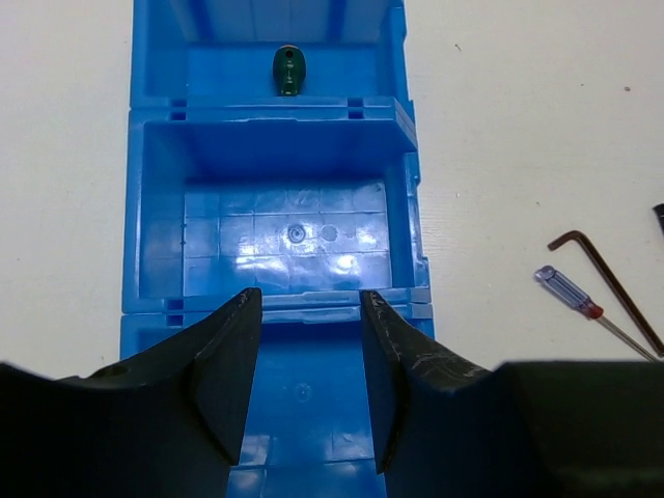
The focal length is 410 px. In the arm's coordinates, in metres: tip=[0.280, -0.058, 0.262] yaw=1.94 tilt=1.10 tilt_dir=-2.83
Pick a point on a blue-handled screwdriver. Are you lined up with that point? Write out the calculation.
Blue-handled screwdriver: at (565, 291)
Spot straight below the gripper: (295, 318)
Error right in the picture ~ 0.277 m
Error up in the picture ~ 0.034 m
Picture right, in the arm's axes = (cos(yaw), sin(yaw)) = (cos(1.94), sin(1.94)) = (-0.361, 0.933)
Picture up, in the arm's axes = (-sin(yaw), cos(yaw)) = (-0.933, -0.361)
Move = error right * picture right + error up * picture up = 0.277 * (-0.361, 0.933) + 0.034 * (-0.933, -0.361) = (-0.132, 0.246) m
New position = tip + move = (0.280, -0.058) + (-0.132, 0.246) = (0.148, 0.188) m
Distance to move = sqrt((-0.132)**2 + 0.246**2) = 0.279 m
Lined up (within 0.02 m)? 0.279 >= 0.02, so no
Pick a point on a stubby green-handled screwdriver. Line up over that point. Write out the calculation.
Stubby green-handled screwdriver: at (288, 71)
Spot straight below the gripper: (295, 318)
Error right in the picture ~ -0.009 m
Error up in the picture ~ 0.247 m
Picture right, in the arm's axes = (cos(yaw), sin(yaw)) = (cos(1.94), sin(1.94)) = (-0.361, 0.933)
Picture up, in the arm's axes = (-sin(yaw), cos(yaw)) = (-0.933, -0.361)
Move = error right * picture right + error up * picture up = -0.009 * (-0.361, 0.933) + 0.247 * (-0.933, -0.361) = (-0.227, -0.098) m
New position = tip + move = (0.280, -0.058) + (-0.227, -0.098) = (0.053, -0.156) m
Distance to move = sqrt((-0.227)**2 + (-0.098)**2) = 0.247 m
Already lined up (within 0.02 m)? 0.247 >= 0.02, so no
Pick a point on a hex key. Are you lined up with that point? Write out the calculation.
Hex key: at (613, 283)
Spot straight below the gripper: (295, 318)
Error right in the picture ~ 0.336 m
Error up in the picture ~ 0.043 m
Picture right, in the arm's axes = (cos(yaw), sin(yaw)) = (cos(1.94), sin(1.94)) = (-0.361, 0.933)
Picture up, in the arm's axes = (-sin(yaw), cos(yaw)) = (-0.933, -0.361)
Move = error right * picture right + error up * picture up = 0.336 * (-0.361, 0.933) + 0.043 * (-0.933, -0.361) = (-0.161, 0.298) m
New position = tip + move = (0.280, -0.058) + (-0.161, 0.298) = (0.119, 0.240) m
Distance to move = sqrt((-0.161)**2 + 0.298**2) = 0.339 m
Lined up (within 0.02 m)? 0.339 >= 0.02, so no
